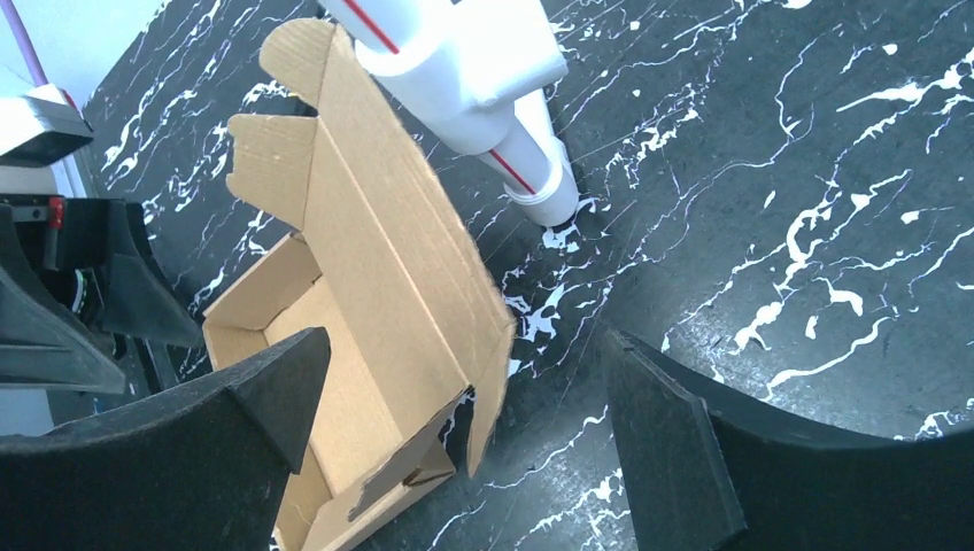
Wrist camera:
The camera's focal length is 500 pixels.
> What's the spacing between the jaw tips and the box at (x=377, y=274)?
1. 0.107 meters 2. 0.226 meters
1
